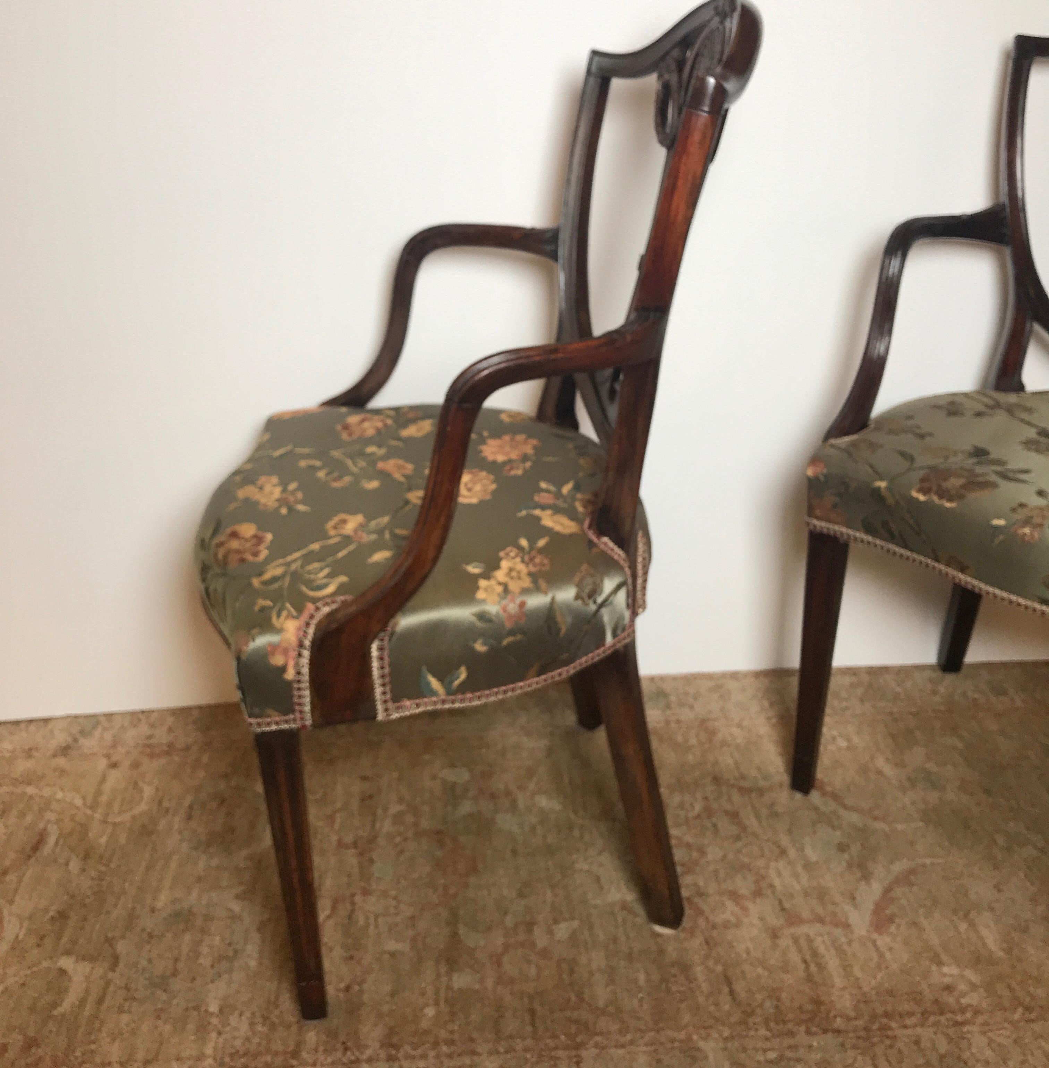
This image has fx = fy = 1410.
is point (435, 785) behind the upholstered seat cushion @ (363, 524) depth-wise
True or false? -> true
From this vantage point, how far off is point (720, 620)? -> ~2.28 metres
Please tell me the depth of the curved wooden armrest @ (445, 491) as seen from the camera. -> ~1.45 metres
